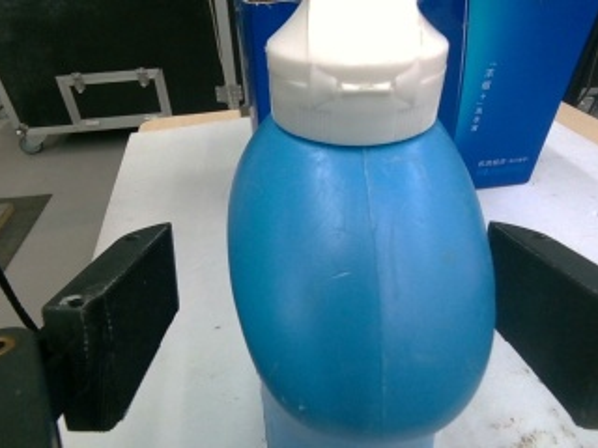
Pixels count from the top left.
From the lens, pixel (98, 294) is about 6.7 centimeters away.
In camera coordinates, the bottle at (363, 280) has a depth of 6.2 centimeters.
Pixel (378, 43) and pixel (120, 122) differ in depth, and the closer of them is pixel (378, 43).
Depth-wise, of pixel (223, 58) and pixel (518, 247), the nearer is pixel (518, 247).
Weighing pixel (557, 70) against pixel (114, 165) for camera distance, the nearer is pixel (557, 70).
Measured in 3D, the distance from pixel (98, 294) to the bottle at (363, 280) is 4.4 centimeters.
